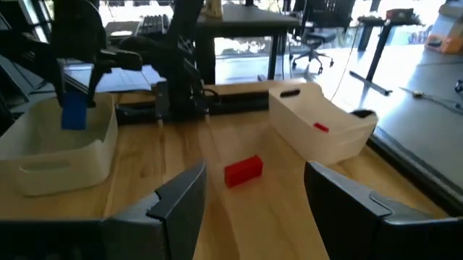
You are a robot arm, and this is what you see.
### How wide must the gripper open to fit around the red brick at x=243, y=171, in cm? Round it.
4 cm

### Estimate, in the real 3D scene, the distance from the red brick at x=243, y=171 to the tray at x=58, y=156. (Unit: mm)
267 mm

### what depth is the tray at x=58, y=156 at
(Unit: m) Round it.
0.32 m

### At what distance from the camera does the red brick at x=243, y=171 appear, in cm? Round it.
38 cm

